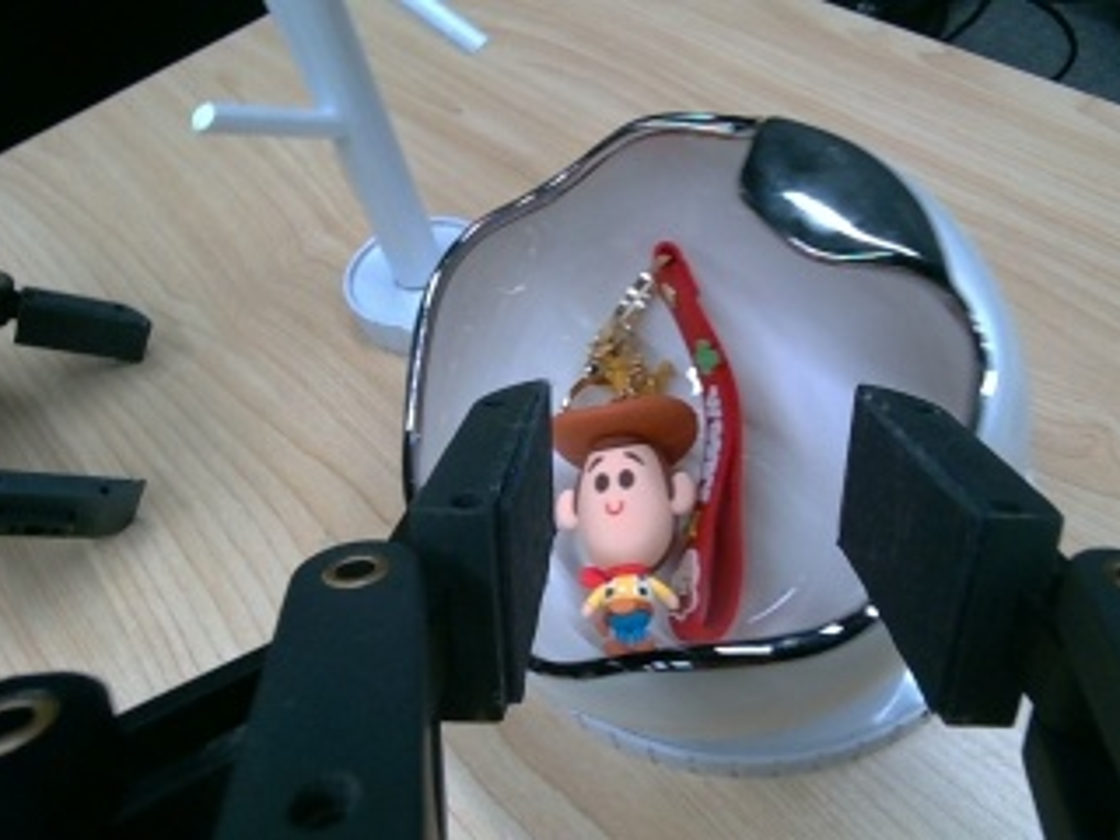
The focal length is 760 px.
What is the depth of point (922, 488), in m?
0.083
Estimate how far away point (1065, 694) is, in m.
0.070
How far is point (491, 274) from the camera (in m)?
0.193
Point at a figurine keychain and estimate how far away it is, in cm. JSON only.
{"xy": [621, 439], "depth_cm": 19.4}
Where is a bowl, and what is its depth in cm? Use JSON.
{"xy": [848, 264], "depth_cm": 13.2}
